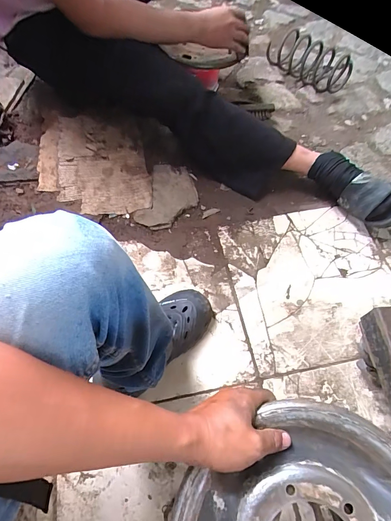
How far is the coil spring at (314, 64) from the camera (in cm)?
112.4
